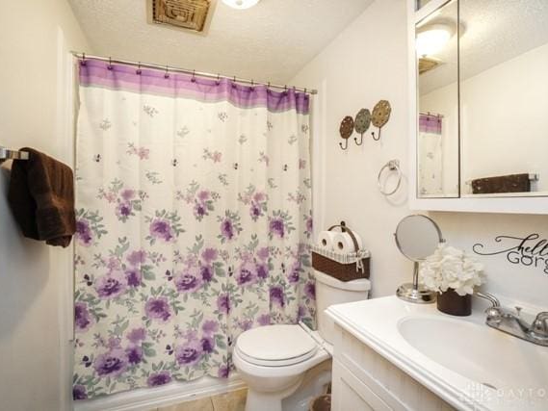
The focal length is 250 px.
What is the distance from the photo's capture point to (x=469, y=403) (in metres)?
0.48

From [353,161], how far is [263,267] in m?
0.88

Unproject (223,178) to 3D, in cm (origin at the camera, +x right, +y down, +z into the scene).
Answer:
(-32, -17, 158)

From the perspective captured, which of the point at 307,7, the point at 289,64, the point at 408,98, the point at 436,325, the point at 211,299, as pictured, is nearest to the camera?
the point at 436,325

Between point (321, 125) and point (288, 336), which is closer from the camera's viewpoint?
point (288, 336)

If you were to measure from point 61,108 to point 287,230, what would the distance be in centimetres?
143

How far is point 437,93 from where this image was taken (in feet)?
3.15

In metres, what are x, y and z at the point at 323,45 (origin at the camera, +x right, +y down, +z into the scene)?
(0.33, -1.07, 1.68)

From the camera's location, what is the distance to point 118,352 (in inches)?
55.6

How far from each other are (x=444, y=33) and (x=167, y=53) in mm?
1699

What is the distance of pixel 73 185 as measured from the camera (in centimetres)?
121

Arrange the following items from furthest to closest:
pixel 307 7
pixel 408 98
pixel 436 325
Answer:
1. pixel 307 7
2. pixel 408 98
3. pixel 436 325

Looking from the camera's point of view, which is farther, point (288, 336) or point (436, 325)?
point (288, 336)

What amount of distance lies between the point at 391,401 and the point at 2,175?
53.6 inches

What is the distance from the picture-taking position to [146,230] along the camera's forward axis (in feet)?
4.76

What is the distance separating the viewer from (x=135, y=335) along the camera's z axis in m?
1.43

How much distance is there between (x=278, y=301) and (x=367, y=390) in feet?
3.36

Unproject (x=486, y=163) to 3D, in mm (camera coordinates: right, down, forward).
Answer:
(710, -141, 836)

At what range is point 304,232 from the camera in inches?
71.8

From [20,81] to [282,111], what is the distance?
1.31 metres

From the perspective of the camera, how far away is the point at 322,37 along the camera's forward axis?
1584 mm

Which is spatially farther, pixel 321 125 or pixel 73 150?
pixel 321 125

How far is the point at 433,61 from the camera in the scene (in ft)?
3.20
